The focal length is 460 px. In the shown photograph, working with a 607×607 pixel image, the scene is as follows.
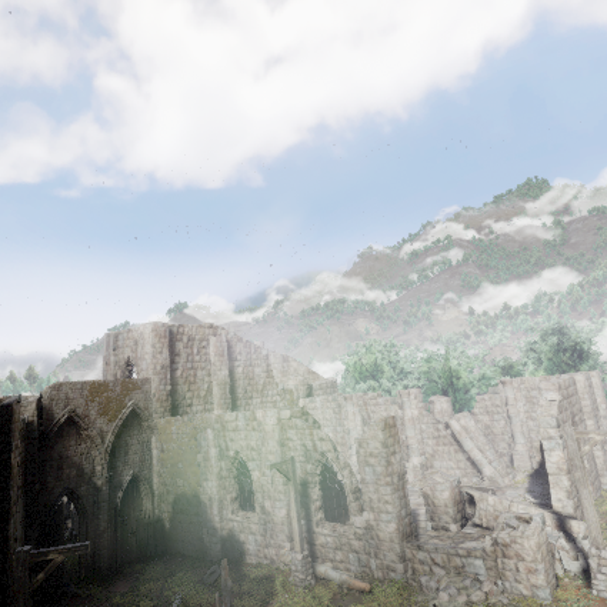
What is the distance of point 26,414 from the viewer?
21.0 metres

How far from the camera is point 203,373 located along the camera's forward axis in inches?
1241

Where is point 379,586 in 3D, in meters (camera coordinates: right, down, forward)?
(2.45, 9.47, 16.14)

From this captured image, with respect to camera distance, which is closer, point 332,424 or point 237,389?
point 237,389

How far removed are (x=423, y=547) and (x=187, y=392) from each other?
17.8 metres

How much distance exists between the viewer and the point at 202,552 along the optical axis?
24.6 metres

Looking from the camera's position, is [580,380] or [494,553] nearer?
[494,553]

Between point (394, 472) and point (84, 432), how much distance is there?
52.3ft

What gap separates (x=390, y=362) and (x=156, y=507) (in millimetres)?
33347

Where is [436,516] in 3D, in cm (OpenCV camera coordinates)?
(595, 970, 2202)

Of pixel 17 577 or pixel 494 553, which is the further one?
pixel 494 553

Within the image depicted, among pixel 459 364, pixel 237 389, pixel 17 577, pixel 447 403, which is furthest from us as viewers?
pixel 459 364

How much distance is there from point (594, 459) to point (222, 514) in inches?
792

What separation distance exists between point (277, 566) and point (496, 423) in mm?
20433

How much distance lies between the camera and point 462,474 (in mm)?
30944

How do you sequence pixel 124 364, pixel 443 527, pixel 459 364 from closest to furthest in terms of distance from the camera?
pixel 443 527, pixel 124 364, pixel 459 364

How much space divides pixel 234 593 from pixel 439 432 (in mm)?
17948

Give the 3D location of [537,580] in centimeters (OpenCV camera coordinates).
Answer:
(703, 840, 1501)

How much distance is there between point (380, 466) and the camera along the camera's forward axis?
1837 cm

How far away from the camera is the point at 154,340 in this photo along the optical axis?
28.5 metres

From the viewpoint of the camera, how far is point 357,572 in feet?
62.4

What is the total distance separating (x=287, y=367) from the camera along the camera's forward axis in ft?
153

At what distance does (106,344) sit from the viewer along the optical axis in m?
31.7
